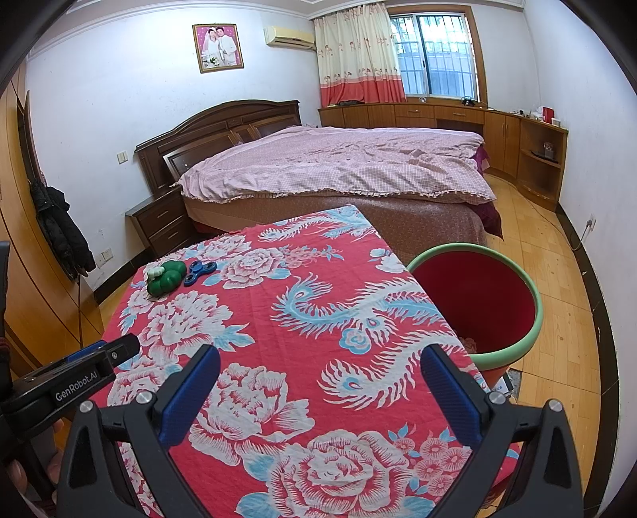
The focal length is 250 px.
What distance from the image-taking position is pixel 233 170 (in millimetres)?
1387

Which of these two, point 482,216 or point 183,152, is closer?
point 482,216

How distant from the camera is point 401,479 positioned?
0.137 m

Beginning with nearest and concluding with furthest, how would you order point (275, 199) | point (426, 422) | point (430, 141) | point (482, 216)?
point (426, 422) → point (482, 216) → point (275, 199) → point (430, 141)

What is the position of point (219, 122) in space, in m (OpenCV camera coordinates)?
(-0.977, -1.516, 1.897)

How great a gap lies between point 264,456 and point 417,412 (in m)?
0.142

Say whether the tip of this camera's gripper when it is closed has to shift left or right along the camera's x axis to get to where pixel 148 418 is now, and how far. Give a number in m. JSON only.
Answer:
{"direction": "left", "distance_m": 0.056}

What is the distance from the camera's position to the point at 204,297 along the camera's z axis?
36.7 centimetres

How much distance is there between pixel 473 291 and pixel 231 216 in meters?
1.310

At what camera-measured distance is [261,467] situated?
0.163 metres

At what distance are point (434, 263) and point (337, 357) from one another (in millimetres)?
268

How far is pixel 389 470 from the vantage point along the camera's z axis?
5.75 inches

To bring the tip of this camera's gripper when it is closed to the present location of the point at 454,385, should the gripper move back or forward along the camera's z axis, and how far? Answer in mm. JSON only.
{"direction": "back", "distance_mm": 56}

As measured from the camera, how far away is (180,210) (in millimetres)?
1606

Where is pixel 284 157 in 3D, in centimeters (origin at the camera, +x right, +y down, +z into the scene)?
(-24.2, -82.0, 152.6)

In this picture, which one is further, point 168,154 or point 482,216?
point 168,154

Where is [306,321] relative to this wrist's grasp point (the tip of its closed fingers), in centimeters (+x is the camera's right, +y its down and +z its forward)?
(-1.7, 1.7, 16.3)

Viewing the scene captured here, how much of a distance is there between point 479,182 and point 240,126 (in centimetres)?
231.9

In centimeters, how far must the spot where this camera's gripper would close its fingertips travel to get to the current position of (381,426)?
11.9

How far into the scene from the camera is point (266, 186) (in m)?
1.101

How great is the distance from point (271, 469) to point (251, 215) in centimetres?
120.9

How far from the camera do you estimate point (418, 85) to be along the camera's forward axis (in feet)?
7.869

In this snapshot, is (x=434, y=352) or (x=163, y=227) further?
(x=163, y=227)

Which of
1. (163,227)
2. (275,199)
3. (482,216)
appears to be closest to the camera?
(482,216)

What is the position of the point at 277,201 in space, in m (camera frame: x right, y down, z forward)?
(-0.188, -0.338, 1.054)

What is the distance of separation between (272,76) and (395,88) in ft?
5.182

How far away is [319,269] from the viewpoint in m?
0.371
